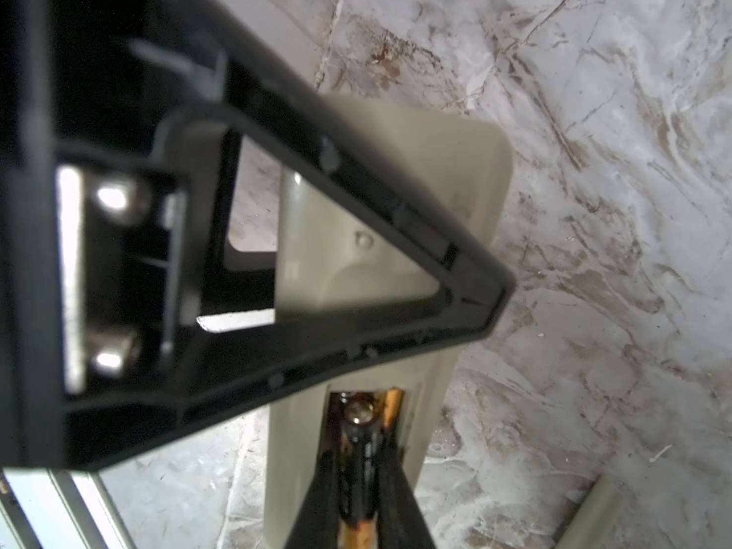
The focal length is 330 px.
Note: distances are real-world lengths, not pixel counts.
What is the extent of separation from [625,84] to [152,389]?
0.289m

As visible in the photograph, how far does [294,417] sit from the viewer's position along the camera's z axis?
79 millimetres

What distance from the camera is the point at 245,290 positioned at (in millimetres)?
87

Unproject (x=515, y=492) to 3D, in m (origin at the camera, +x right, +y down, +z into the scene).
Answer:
(0.093, 0.127, 0.211)

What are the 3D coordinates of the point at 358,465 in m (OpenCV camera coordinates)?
(-0.002, 0.045, 0.084)

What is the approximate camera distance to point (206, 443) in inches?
7.46

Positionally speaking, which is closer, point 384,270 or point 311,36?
point 384,270

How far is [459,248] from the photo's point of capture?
0.200ft

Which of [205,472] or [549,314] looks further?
[549,314]

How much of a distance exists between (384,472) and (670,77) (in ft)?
0.941

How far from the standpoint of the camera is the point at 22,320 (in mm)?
37

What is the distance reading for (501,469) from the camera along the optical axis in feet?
0.688

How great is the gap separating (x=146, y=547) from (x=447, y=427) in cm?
18.4

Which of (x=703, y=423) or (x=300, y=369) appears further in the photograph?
(x=703, y=423)

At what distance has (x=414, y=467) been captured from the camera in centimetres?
9.5

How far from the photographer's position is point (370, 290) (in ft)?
0.223

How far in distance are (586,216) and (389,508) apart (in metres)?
0.212
